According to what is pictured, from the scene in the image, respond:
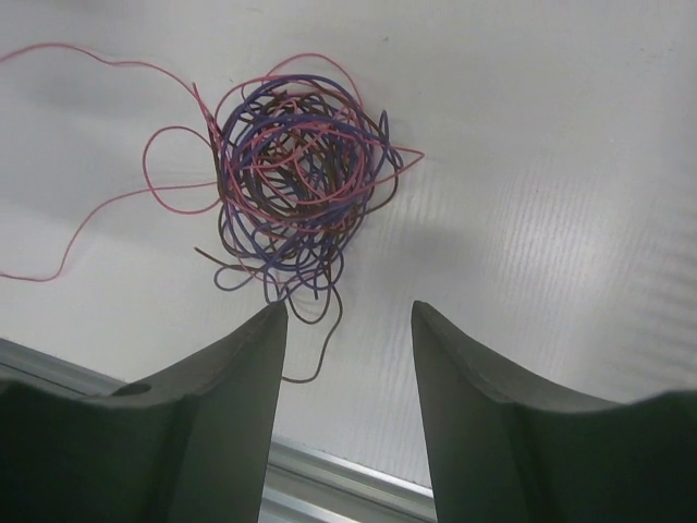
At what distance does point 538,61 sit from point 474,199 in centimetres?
8.3

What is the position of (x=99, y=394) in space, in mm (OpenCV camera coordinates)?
(-197, 106, 329)

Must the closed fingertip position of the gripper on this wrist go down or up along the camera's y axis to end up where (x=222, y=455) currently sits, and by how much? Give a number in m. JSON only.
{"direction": "down", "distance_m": 0.018}

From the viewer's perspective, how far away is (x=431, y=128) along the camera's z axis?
0.252 metres

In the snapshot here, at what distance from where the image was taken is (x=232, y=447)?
0.082 metres

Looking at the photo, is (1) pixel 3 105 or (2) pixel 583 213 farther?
(1) pixel 3 105

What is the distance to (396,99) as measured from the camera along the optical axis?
255mm

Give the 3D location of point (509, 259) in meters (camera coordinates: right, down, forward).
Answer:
(0.092, 0.000, 0.249)

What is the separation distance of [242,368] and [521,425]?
0.057m

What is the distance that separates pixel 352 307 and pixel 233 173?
11.1 cm

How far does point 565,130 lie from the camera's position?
0.237 m

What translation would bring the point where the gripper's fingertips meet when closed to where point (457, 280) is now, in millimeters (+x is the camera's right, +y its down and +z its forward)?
(66, -5, 107)

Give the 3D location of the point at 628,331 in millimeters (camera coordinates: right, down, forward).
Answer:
(157, 41, 238)

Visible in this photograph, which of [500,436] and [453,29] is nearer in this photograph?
[500,436]

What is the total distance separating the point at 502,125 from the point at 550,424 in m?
0.228

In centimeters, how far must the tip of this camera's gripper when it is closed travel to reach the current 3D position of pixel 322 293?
12.8

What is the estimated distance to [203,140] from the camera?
0.934ft

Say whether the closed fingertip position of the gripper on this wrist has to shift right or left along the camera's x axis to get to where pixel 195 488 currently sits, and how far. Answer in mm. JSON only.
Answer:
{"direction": "left", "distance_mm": 24}

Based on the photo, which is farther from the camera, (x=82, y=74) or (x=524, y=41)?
(x=82, y=74)

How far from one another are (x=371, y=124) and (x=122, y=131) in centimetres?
17.9

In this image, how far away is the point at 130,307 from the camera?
312 millimetres

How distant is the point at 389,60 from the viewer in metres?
0.254

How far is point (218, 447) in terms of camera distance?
74 mm

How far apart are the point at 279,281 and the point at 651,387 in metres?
0.230

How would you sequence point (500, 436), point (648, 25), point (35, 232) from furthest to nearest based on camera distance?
point (35, 232)
point (648, 25)
point (500, 436)

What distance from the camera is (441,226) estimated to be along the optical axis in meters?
0.255

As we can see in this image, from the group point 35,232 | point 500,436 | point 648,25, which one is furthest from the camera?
point 35,232
